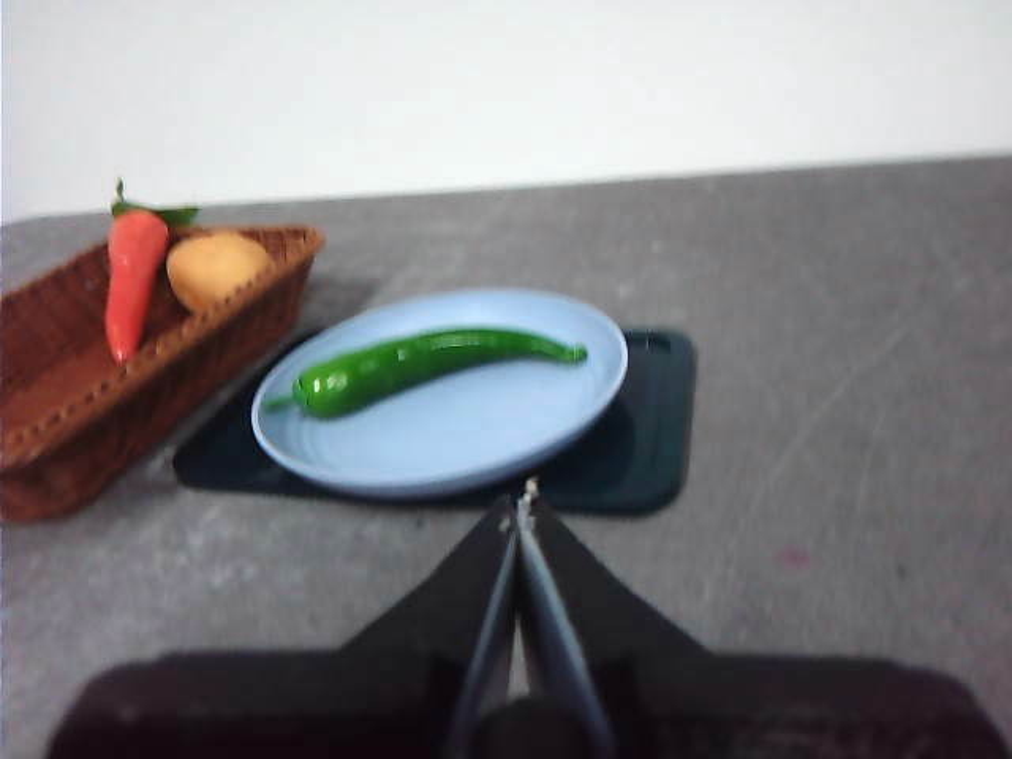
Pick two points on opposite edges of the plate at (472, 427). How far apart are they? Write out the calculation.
True span: about 19.1 cm
Edges: (255, 431), (627, 357)
Apparent span = sqrt((627 - 255)^2 + (431 - 357)^2) = 379 px
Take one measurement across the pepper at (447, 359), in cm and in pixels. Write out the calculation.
True span: about 15.7 cm
Edges: (271, 398), (545, 338)
Apparent span = sqrt((545 - 271)^2 + (398 - 338)^2) = 280 px
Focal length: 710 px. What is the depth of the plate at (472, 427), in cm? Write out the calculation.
Distance = focal length * true span / apparent span = 710 * 19.1 / 379 = 35.8 cm
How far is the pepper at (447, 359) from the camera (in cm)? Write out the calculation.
Distance = focal length * true span / apparent span = 710 * 15.7 / 280 = 39.8 cm
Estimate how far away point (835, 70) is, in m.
0.64
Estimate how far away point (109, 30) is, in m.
0.77
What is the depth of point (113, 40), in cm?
77.5
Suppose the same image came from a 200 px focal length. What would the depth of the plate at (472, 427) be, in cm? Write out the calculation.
Distance = focal length * true span / apparent span = 200 * 19.1 / 379 = 10.1 cm
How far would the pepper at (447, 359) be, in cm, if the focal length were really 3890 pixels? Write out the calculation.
Distance = focal length * true span / apparent span = 3890 * 15.7 / 280 = 218.1 cm
